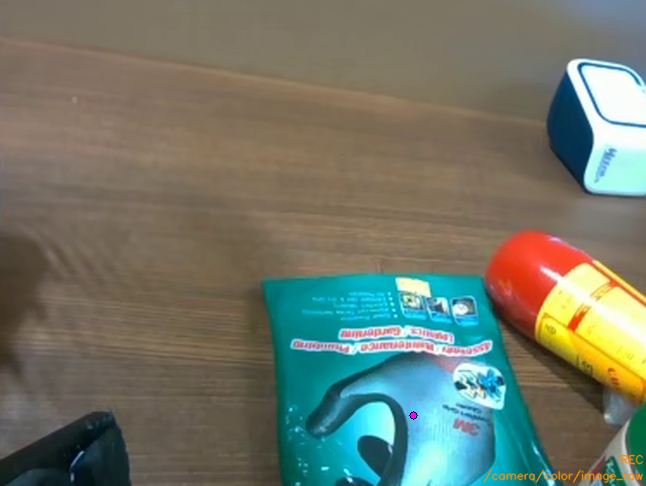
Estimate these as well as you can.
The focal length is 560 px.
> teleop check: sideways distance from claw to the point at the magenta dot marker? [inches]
right 0.3
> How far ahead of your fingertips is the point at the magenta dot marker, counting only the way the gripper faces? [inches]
5.3
